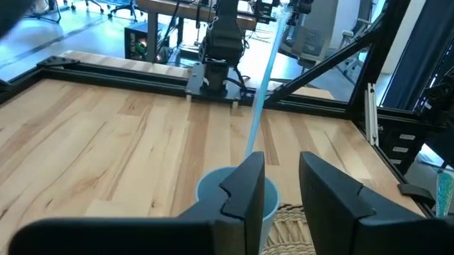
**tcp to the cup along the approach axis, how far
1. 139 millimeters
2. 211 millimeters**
1. 139 millimeters

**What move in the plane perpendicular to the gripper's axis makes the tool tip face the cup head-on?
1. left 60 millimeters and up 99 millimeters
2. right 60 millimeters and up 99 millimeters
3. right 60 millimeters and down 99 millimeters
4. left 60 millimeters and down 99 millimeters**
4. left 60 millimeters and down 99 millimeters

